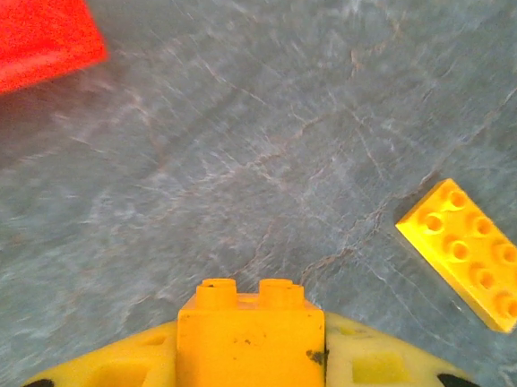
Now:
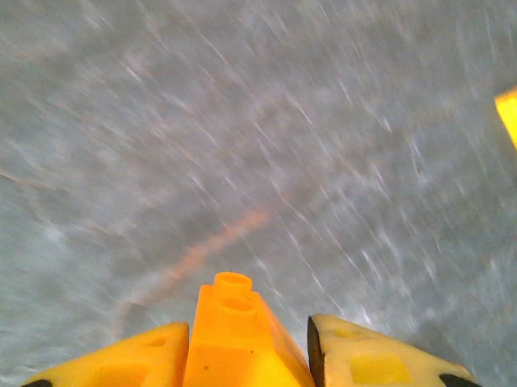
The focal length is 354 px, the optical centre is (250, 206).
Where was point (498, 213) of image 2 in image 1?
[435, 351]
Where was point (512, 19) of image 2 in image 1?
[389, 131]
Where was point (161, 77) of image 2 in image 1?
[9, 309]
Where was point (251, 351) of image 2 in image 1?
moved
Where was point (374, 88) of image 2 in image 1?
[253, 250]
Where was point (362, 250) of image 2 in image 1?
out of view
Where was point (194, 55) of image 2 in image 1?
[43, 273]
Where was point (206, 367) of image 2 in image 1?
moved
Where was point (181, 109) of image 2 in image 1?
[36, 339]
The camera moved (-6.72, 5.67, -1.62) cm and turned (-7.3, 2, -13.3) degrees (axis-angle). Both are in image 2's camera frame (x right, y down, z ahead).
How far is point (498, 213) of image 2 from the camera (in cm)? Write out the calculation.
In image 1: (435, 351)
Lens distortion: small
Corrected for the turn = (435, 351) rotated by (7.3, -2, 13.3) degrees = (381, 333)
Disparity in y = 333 - 213 = 120 px
Pixels from centre = 333 - 206 = 127 px
Depth = (focal length * move down - pixels from centre * move ahead) / disparity = (354 * 5.67 - 127 * (-1.62)) / 120 = (2007.18 - (-205.74)) / 120 = 2212.92 / 120 = 18.4 cm
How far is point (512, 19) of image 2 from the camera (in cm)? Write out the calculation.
In image 1: (389, 131)
Lens distortion: small
Corrected for the turn = (389, 131) rotated by (7.3, -2, 13.3) degrees = (398, 118)
Disparity in x = 398 - 512 = -114 px
Pixels from centre = 398 - 250 = 148 px
Depth = (focal length * move right - pixels from centre * move ahead) / disparity = (354 * (-6.72) - 148 * (-1.62)) / (-114) = (-2378.88 - (-239.76)) / (-114) = -2139.12 / (-114) = 18.8 cm
